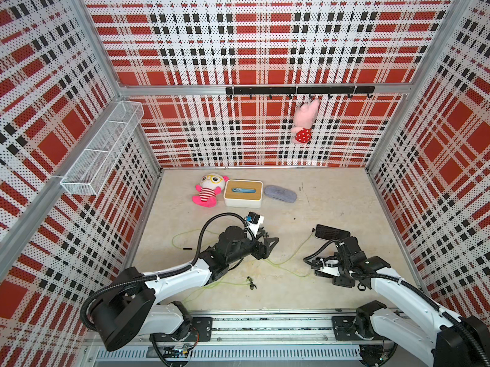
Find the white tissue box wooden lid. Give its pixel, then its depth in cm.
(244, 190), 110.0 cm
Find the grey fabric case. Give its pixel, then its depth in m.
(272, 191), 1.089 m
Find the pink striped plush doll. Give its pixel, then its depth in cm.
(212, 184), 107.0 cm
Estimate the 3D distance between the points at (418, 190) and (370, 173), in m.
0.365
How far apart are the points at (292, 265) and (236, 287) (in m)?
0.236
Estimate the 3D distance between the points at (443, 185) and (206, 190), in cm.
93.7
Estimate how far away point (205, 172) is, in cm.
122.0
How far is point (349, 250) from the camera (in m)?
0.675
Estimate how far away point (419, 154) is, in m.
0.908
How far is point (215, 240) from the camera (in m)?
0.964
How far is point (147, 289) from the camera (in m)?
0.452
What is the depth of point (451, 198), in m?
0.762
